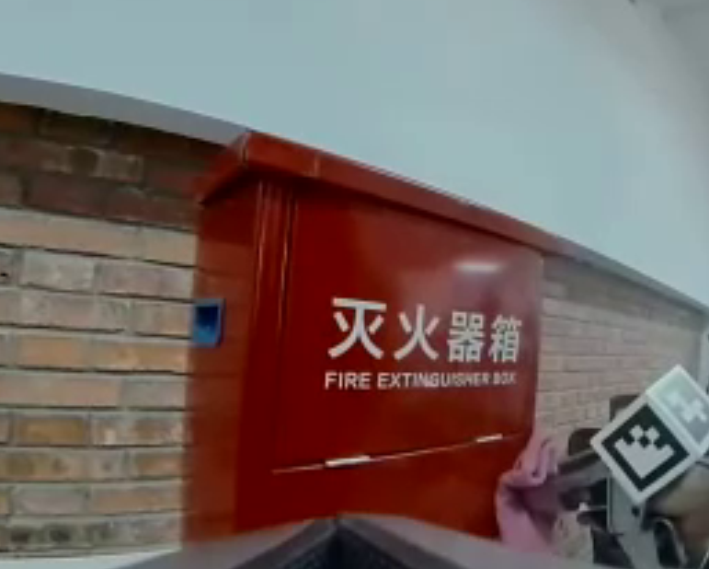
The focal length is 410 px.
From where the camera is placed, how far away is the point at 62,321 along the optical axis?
1.751ft

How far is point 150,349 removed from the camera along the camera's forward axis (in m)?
0.61

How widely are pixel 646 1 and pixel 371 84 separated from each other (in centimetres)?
203.0

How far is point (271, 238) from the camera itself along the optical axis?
0.887ft

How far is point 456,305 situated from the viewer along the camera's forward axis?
0.36 meters

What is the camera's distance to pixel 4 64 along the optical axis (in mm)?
388

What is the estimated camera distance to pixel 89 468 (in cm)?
53.6

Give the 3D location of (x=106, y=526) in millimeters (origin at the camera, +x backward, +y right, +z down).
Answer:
(-538, -393, 381)

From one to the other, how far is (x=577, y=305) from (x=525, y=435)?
3.569 ft

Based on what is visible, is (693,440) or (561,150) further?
(561,150)

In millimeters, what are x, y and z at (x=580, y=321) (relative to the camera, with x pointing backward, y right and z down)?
(-1343, 778, 121)

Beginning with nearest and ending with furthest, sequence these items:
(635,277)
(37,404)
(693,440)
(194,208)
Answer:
1. (693,440)
2. (37,404)
3. (194,208)
4. (635,277)

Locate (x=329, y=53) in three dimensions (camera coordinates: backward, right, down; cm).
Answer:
(-66.1, -3.9, -39.0)

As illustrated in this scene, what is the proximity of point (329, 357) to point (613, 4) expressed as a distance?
209.4cm

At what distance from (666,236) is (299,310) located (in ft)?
6.31

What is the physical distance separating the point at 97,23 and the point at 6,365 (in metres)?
0.49

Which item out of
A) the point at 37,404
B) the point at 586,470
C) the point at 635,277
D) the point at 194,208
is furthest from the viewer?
the point at 635,277

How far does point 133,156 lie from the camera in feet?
1.98

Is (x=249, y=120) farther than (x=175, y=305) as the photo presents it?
No

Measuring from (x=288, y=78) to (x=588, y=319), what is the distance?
4.209ft

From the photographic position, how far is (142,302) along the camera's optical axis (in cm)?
60.4

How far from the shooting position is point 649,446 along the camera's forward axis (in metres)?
0.27

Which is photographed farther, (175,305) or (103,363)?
(175,305)
